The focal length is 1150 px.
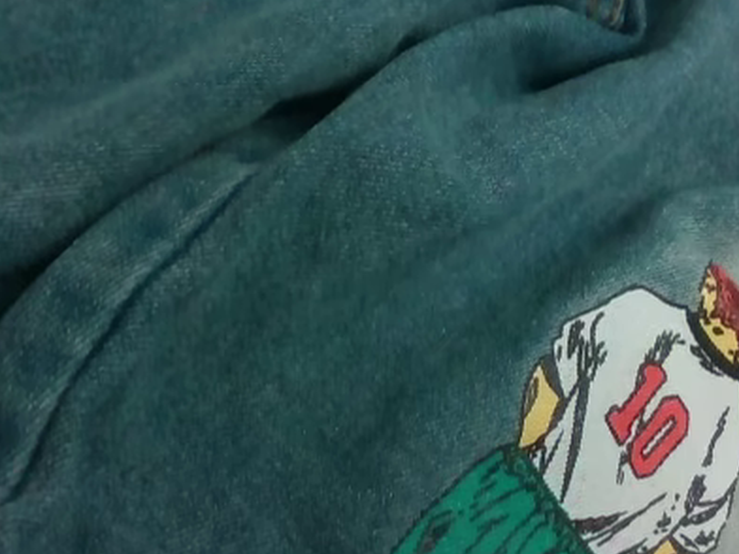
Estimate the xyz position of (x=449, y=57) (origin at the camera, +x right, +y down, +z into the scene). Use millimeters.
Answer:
(17, -46, 244)

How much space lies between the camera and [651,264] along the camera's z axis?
25.8 centimetres

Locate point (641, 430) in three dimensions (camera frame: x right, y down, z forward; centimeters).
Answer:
(5.7, 3.2, 24.7)

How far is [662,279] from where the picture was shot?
0.849 ft

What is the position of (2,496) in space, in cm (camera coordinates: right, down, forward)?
(-5.8, 3.5, 17.8)

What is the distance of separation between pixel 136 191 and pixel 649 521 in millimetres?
125

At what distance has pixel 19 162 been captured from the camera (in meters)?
0.198

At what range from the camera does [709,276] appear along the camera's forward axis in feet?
0.878

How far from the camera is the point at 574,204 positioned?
0.834ft

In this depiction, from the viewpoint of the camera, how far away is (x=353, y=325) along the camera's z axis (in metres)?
0.218

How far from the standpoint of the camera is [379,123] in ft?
0.734

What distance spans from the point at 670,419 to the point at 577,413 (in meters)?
0.026

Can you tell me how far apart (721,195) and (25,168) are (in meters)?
0.164

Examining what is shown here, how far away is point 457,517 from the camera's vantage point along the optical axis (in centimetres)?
21.9

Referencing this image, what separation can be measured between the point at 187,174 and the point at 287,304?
0.100 feet

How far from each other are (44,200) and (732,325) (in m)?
0.157

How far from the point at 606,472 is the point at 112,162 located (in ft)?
0.385

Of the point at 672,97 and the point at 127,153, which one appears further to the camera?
the point at 672,97

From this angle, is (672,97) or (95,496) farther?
(672,97)

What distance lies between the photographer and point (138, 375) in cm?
19.4

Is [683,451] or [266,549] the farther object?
[683,451]
